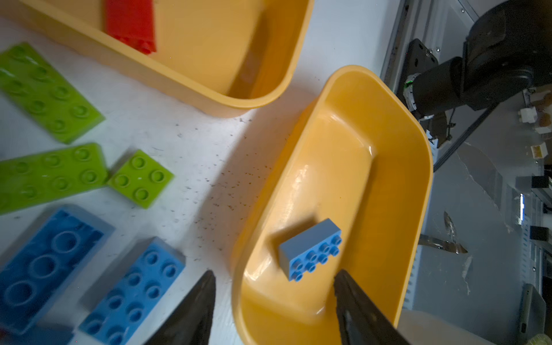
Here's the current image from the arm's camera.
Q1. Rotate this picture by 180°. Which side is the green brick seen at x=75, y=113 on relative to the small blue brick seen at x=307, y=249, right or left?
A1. right

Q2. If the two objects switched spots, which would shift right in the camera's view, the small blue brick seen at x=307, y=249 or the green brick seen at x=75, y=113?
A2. the green brick

